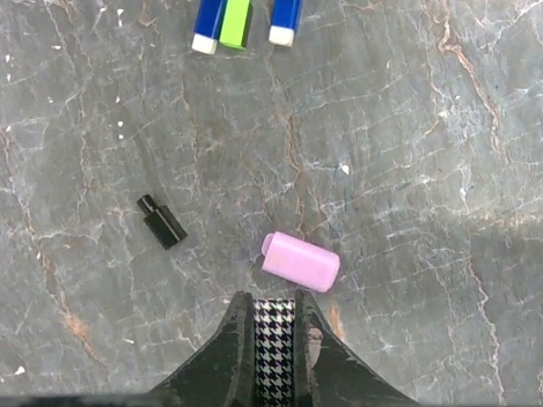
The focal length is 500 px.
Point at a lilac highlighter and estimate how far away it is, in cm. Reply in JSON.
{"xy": [298, 261], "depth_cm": 27.4}
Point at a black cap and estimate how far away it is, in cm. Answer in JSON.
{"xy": [161, 221], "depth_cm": 28.8}
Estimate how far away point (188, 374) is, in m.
0.086
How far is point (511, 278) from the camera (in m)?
0.277
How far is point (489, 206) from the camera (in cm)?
27.0
